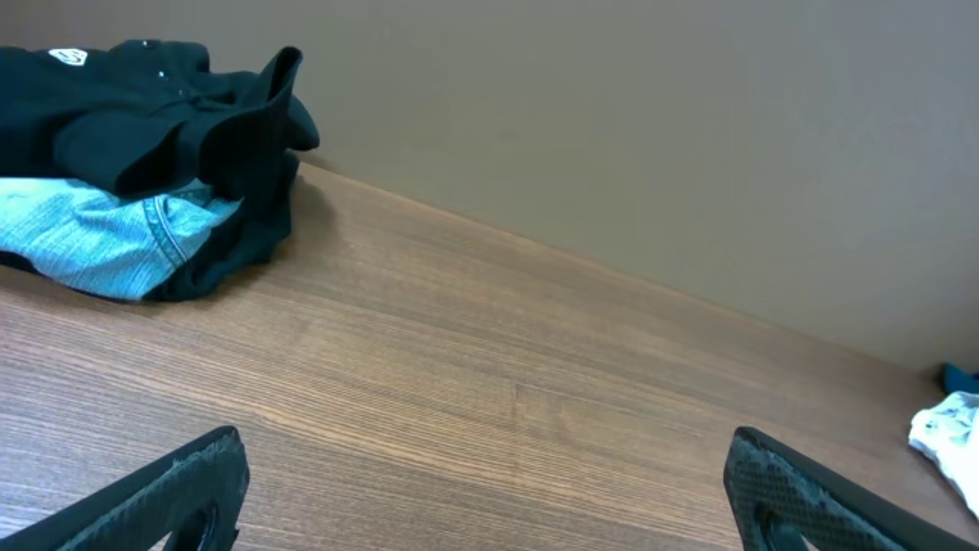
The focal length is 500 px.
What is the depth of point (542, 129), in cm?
56.3
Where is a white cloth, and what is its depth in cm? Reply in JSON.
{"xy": [943, 436], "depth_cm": 56.5}
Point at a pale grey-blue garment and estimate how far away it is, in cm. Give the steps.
Pixel: (107, 244)
Edge pixels: (117, 297), (119, 198)
Apparent size = √((119 − 117)² + (297 − 198)²) = 99 px
True size ≈ 6.2 cm
Distance = focal length × true size / apparent size = 500 × 6.2 / 99 = 31.3 cm
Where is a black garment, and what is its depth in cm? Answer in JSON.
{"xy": [133, 123], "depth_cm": 32.9}
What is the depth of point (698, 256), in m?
0.65
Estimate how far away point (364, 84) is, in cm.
54.5
